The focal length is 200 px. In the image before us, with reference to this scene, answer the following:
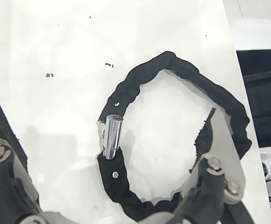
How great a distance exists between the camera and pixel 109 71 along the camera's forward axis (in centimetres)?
26.8

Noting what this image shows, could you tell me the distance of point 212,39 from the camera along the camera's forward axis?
326 mm

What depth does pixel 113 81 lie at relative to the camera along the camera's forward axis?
267 millimetres

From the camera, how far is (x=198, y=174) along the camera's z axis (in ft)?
0.295

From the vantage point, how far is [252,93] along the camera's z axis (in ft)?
2.348

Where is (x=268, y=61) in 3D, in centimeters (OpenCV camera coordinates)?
(44.4, -16.7, 69.9)

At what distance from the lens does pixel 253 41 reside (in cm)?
68.4

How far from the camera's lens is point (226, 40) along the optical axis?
334 mm

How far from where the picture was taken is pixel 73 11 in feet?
0.881

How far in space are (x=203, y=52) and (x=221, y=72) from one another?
4.1cm

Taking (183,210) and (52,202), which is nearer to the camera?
(183,210)

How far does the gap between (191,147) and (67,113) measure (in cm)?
17.0

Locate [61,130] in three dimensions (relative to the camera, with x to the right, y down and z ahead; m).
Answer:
(-0.090, 0.023, 0.237)

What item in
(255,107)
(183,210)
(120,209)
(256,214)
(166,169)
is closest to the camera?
(183,210)

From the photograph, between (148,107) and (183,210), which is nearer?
(183,210)

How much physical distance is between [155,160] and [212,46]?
0.658 feet

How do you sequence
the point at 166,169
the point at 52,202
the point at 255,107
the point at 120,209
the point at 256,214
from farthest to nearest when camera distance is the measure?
1. the point at 255,107
2. the point at 256,214
3. the point at 166,169
4. the point at 120,209
5. the point at 52,202

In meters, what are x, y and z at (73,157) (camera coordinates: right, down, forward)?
(-0.075, 0.055, 0.236)

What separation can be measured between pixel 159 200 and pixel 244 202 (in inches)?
4.76

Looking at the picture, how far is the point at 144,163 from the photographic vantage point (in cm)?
25.9

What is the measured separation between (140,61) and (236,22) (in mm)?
604

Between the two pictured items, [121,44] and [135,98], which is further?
[121,44]
